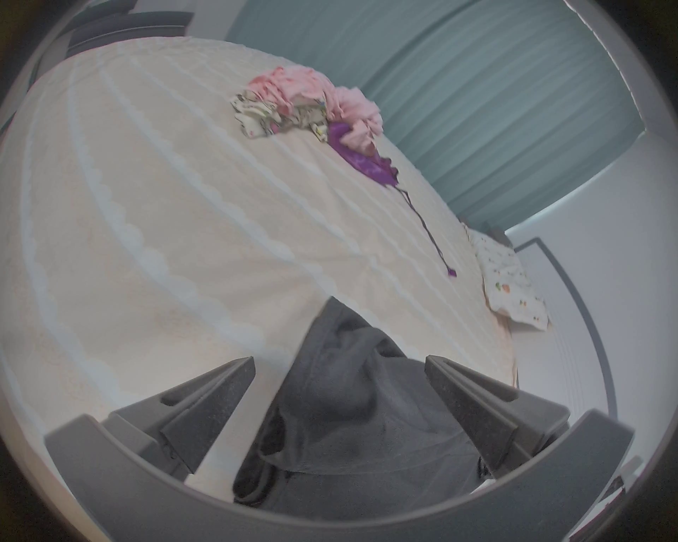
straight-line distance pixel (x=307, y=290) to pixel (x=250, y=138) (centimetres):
22.6
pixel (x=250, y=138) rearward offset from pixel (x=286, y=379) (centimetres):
9.1
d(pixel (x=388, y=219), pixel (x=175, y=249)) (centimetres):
31.9
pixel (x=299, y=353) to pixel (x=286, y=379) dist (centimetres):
2.0
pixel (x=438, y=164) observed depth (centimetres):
118.4
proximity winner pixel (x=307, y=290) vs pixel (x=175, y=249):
pixel (x=175, y=249)
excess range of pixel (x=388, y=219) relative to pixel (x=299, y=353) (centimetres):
20.8
